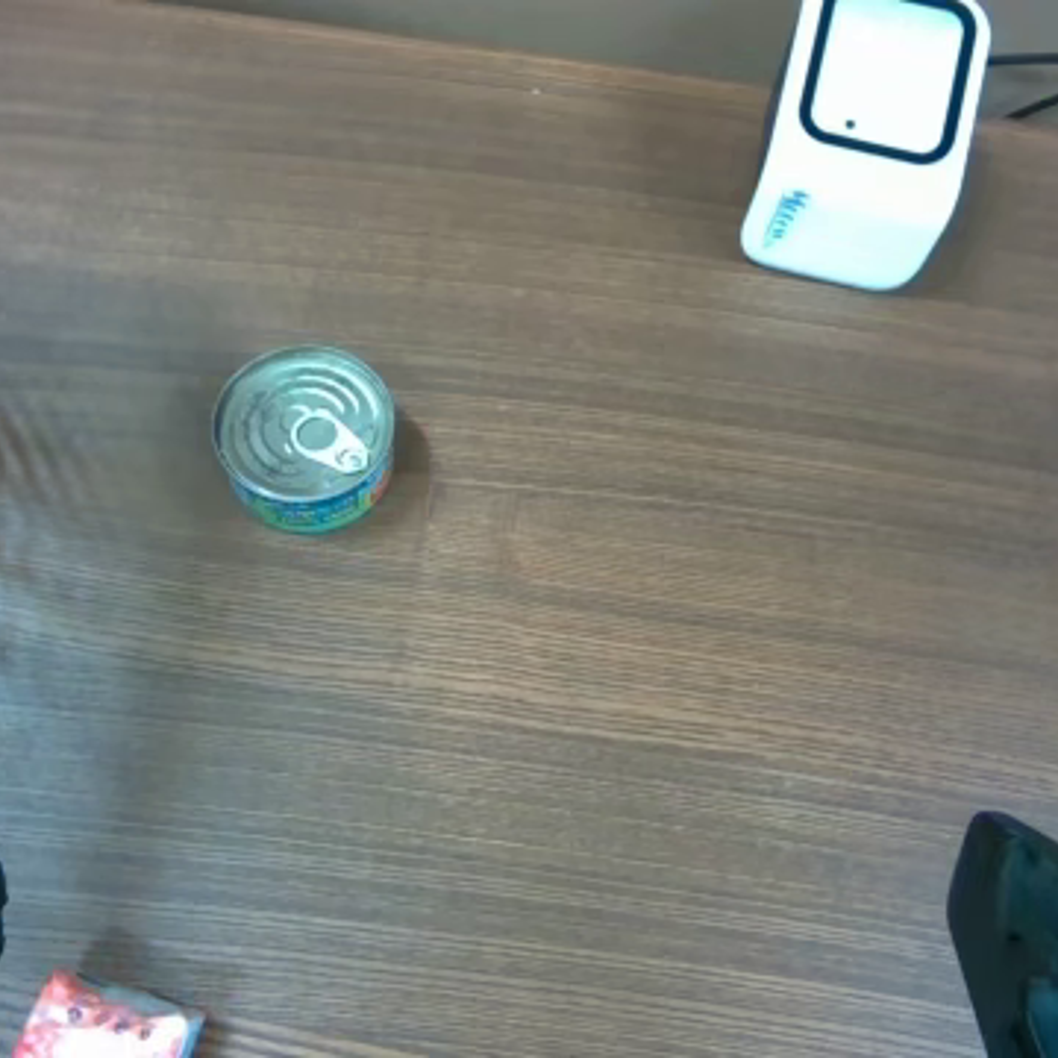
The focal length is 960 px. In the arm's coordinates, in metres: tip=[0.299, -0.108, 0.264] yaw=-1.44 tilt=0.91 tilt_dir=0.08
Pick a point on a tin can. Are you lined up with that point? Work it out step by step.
Tin can: at (304, 409)
Where the gripper would land, going straight down: (428, 960)
Error right in the image ~ -0.058 m
Error up in the image ~ 0.210 m
Image right, in the arm's axes = (cos(yaw), sin(yaw)) = (cos(-1.44), sin(-1.44)) = (0.130, -0.991)
Image up, in the arm's axes = (-sin(yaw), cos(yaw)) = (0.991, 0.130)
Move = error right * image right + error up * image up = -0.058 * (0.130, -0.991) + 0.210 * (0.991, 0.130) = (0.201, 0.085) m
Goal = tip + move = (0.299, -0.108) + (0.201, 0.085) = (0.500, -0.023) m
Length of the move = sqrt(0.201**2 + 0.085**2) = 0.218 m
Lined up (within 0.02 m)? 0.218 >= 0.02, so no
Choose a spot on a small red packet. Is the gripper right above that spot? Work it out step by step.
Small red packet: at (95, 1018)
Where the gripper would land, going straight down: (428, 960)
Error right in the image ~ -0.106 m
Error up in the image ~ -0.019 m
Image right, in the arm's axes = (cos(yaw), sin(yaw)) = (cos(-1.44), sin(-1.44)) = (0.130, -0.991)
Image up, in the arm's axes = (-sin(yaw), cos(yaw)) = (0.991, 0.130)
Move = error right * image right + error up * image up = -0.106 * (0.130, -0.991) + (-0.019) * (0.991, 0.130) = (-0.033, 0.103) m
Goal = tip + move = (0.299, -0.108) + (-0.033, 0.103) = (0.266, -0.005) m
Length of the move = sqrt((-0.033)**2 + 0.103**2) = 0.108 m
Lined up (within 0.02 m)? 0.108 >= 0.02, so no
